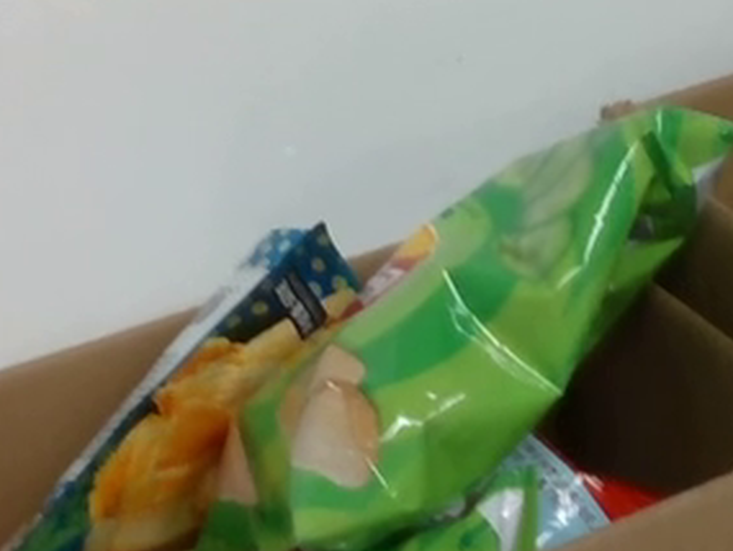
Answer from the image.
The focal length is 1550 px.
| range to the point at 711,299 (millimeters) | 523 |
| the point at 181,70 to the point at 518,513 depth separation (millimeters) | 117 |
| lens-to-point at 417,541 distance (millimeters) | 458 |
| the point at 345,495 vs the point at 518,11 farther | point at 518,11 |
